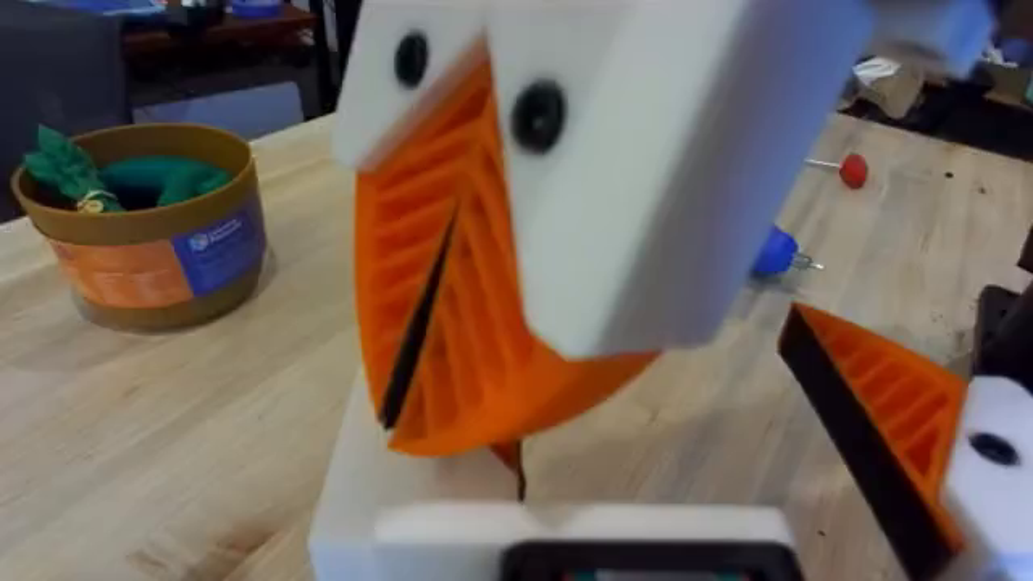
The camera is 28.3 cm above the table.
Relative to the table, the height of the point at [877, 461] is 18.7 cm.
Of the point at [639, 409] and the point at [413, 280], the point at [413, 280] is higher.
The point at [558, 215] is 24.7 cm above the table.
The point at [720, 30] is 27.0 cm above the table.
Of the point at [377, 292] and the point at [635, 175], the point at [635, 175] is higher.
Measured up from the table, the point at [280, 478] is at 0.0 cm.
